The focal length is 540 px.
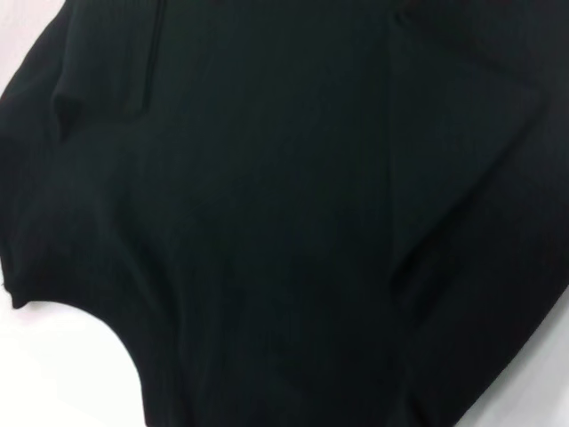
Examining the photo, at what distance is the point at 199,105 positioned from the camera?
0.34 metres

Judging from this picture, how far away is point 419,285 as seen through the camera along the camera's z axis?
0.24 metres

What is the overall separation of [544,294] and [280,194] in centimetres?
13.4

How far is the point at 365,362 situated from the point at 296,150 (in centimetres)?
11.6

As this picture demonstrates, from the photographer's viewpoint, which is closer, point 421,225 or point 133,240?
point 421,225

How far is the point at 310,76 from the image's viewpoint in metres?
0.30

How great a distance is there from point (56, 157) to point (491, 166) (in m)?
0.32

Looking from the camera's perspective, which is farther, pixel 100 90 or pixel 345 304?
pixel 100 90

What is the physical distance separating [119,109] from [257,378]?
0.23 m

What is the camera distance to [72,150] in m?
0.41

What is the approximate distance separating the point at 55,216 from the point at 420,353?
280mm

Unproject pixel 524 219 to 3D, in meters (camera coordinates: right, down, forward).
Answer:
(0.097, 0.002, 0.225)

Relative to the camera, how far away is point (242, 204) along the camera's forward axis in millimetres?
298

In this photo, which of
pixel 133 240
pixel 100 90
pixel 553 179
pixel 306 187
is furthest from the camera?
pixel 100 90

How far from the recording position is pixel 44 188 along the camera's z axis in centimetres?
40.9

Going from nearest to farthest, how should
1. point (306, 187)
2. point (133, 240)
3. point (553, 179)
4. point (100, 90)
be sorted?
1. point (553, 179)
2. point (306, 187)
3. point (133, 240)
4. point (100, 90)

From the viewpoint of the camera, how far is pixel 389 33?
28.1cm

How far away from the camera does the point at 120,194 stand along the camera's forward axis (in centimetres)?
35.7

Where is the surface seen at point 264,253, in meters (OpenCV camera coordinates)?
(-0.013, 0.020, 0.280)

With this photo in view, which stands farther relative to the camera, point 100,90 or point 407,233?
point 100,90

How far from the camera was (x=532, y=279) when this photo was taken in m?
0.22

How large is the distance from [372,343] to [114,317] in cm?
16.5

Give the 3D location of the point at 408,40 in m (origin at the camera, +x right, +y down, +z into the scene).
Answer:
(0.060, -0.088, 0.273)
